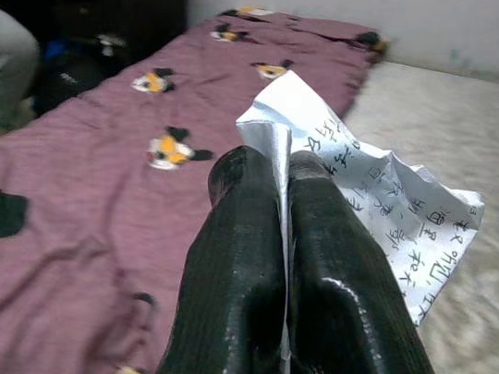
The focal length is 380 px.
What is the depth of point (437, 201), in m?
0.114
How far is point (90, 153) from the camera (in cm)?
72.2
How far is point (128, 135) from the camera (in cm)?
78.1
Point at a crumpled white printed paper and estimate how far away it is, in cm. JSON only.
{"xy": [362, 185], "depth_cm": 11.5}
